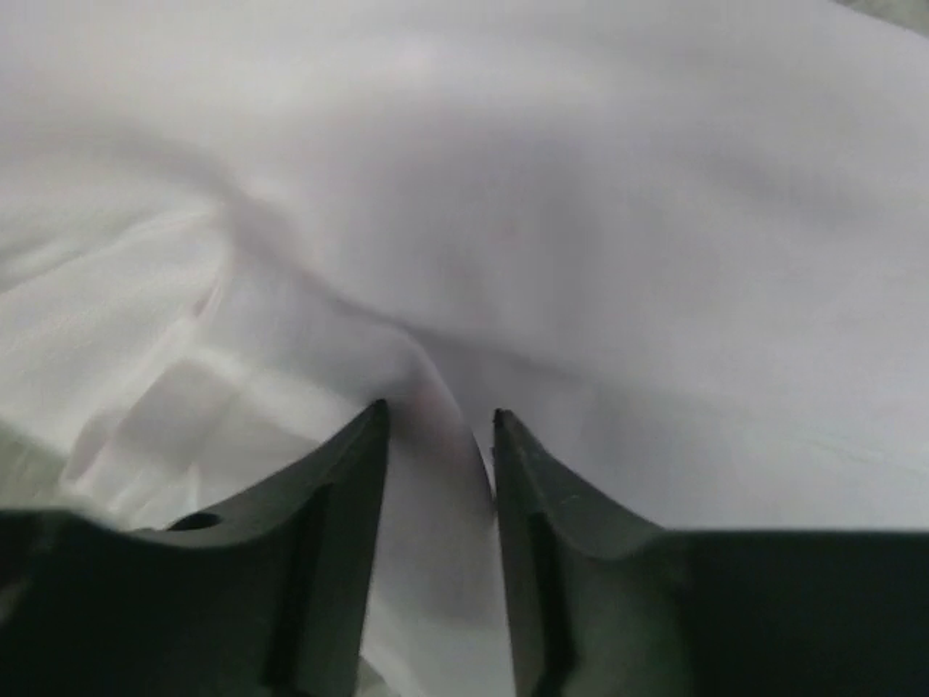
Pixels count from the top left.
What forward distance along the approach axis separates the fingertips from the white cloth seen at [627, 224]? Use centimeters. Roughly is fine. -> about 4 centimeters
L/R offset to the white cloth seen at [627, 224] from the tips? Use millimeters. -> right 48 millimeters
